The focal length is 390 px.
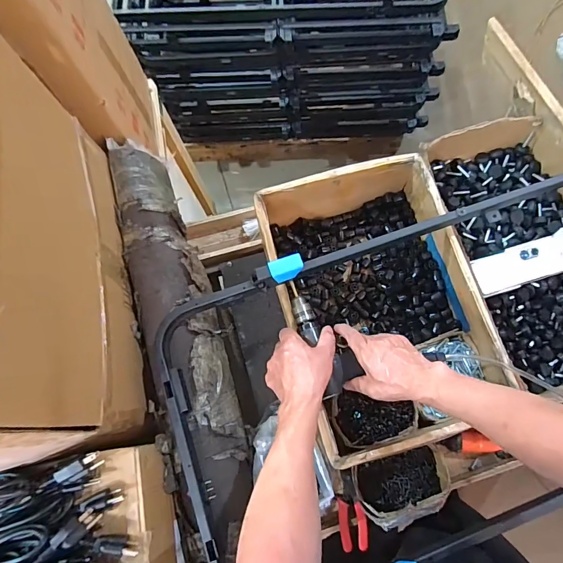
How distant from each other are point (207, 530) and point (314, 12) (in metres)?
1.369

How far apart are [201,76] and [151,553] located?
137.6 cm

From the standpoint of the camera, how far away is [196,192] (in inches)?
56.29

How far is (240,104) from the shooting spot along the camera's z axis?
5.060 feet

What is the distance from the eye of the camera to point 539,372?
69.2cm

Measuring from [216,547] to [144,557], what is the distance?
0.092 m

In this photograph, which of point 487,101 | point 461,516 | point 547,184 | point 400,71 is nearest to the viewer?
point 547,184

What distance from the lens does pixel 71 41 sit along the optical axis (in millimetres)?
693

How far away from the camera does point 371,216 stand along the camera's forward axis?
86.1 cm

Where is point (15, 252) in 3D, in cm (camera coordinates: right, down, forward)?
(-27.8, -2.7, 46.6)

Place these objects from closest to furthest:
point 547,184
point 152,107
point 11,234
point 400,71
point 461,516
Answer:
point 11,234 < point 547,184 < point 461,516 < point 152,107 < point 400,71

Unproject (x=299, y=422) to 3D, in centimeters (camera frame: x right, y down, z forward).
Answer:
(2.7, 18.3, 47.9)

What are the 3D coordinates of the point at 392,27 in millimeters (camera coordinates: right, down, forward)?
(359, -784, 1238)

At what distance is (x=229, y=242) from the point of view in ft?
3.189

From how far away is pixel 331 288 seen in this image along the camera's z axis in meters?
0.844

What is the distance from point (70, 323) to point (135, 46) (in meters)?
1.153

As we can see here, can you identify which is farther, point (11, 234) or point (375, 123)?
point (375, 123)

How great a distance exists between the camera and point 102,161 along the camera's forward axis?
2.526 ft

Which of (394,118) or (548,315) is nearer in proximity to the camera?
(548,315)

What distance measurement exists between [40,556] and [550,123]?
3.760 ft

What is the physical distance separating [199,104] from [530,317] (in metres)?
1.325

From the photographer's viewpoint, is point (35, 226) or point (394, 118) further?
point (394, 118)

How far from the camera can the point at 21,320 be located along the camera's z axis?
446mm
